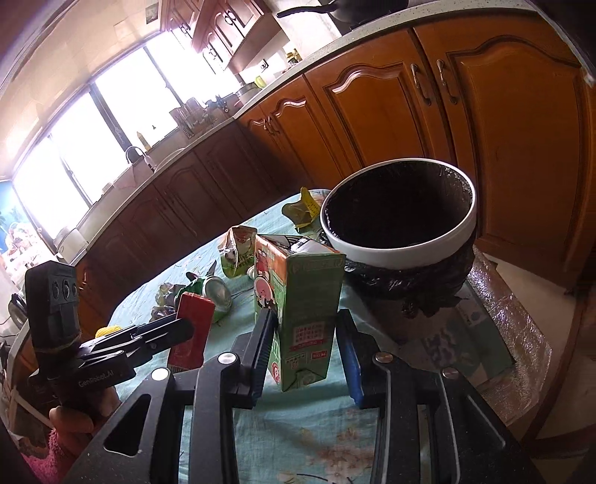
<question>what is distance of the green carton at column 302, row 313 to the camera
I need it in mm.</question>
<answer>101mm</answer>
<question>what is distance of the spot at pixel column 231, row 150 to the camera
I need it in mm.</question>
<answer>1405mm</answer>
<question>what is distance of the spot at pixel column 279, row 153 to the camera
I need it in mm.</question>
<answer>1246mm</answer>
